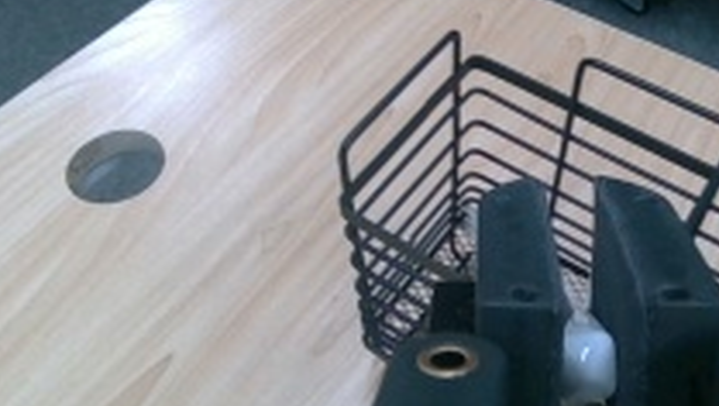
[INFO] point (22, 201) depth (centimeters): 41.4
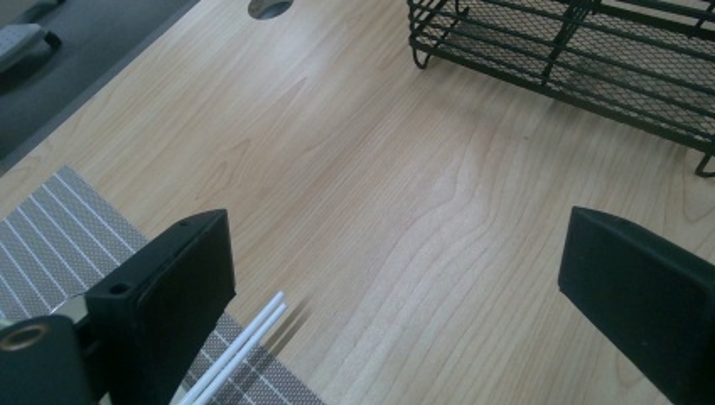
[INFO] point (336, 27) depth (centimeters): 33.1
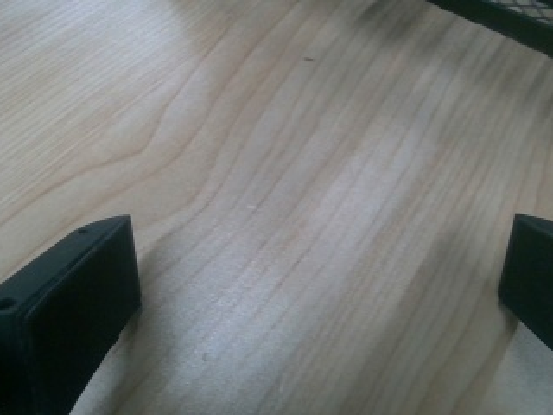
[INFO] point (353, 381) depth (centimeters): 8.8
